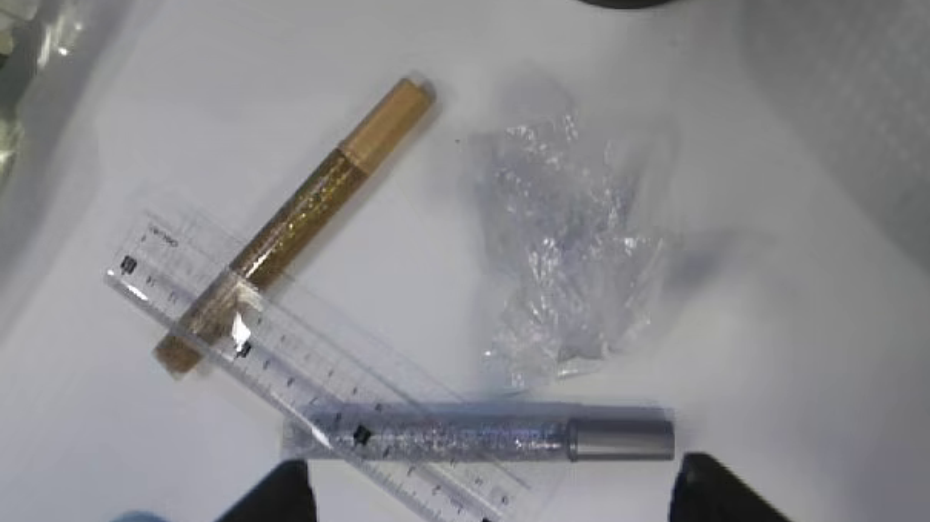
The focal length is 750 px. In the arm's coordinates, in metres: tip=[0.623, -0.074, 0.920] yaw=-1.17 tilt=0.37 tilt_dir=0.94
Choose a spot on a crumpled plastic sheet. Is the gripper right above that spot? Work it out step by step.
Crumpled plastic sheet: at (566, 249)
Where the gripper would land: (558, 353)
Error right in the image ≈ 0.003 m
Error up in the image ≈ 0.035 m
Image right, in the arm's axes = (cos(yaw), sin(yaw)) = (cos(-1.17), sin(-1.17)) = (0.390, -0.921)
Image up, in the arm's axes = (-sin(yaw), cos(yaw)) = (0.921, 0.390)
Move = error right × image right + error up × image up = 0.003 × (0.390, -0.921) + 0.035 × (0.921, 0.390) = (0.033, 0.011) m
Goal = tip + move = (0.623, -0.074) + (0.033, 0.011) = (0.656, -0.063) m
Distance to move = √(0.033² + 0.011²) = 0.035 m
Lined up (within 0.02 m)? 0.035 ≥ 0.02, so no
